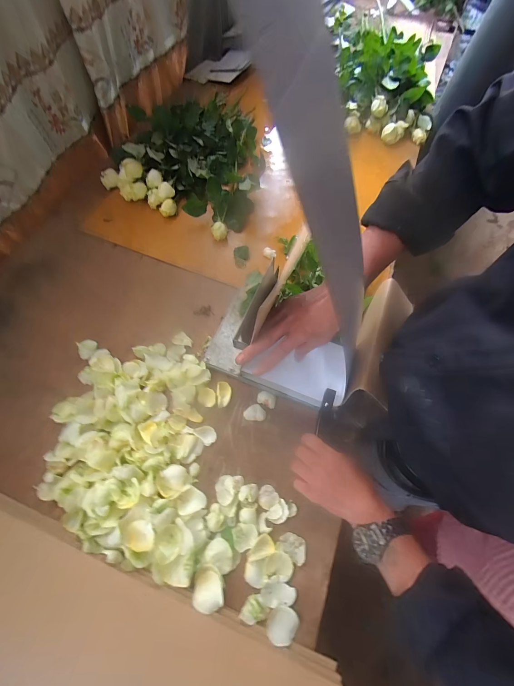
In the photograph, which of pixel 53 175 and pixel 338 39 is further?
pixel 338 39

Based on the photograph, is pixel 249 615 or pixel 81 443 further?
pixel 81 443

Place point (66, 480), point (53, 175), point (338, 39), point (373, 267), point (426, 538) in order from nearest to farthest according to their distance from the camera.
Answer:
point (373, 267) < point (66, 480) < point (426, 538) < point (53, 175) < point (338, 39)

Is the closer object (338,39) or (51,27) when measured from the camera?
(51,27)

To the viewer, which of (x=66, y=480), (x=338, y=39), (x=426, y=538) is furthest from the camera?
(x=338, y=39)

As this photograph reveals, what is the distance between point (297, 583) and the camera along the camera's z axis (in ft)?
1.40

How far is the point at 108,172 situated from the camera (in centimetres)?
72.4

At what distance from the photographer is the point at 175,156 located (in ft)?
2.43

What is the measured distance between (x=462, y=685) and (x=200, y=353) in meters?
0.53

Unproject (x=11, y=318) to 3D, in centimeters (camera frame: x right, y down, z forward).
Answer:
(-54.3, -5.4, 60.1)

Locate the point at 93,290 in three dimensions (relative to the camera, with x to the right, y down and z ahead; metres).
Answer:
(-0.384, -0.122, 0.640)

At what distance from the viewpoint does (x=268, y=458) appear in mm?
506

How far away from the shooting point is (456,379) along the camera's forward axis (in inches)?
9.67

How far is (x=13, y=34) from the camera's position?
0.52 metres

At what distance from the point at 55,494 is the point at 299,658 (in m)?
0.45

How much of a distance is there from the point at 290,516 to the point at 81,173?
3.110 feet

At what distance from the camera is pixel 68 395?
0.53 meters

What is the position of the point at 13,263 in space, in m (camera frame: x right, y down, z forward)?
(-0.569, -0.185, 0.638)

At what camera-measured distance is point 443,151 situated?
314mm

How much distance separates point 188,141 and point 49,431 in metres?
0.80

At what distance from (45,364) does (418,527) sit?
0.85 meters

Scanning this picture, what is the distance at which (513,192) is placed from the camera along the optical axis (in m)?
0.31

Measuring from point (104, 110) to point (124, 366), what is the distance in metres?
0.71
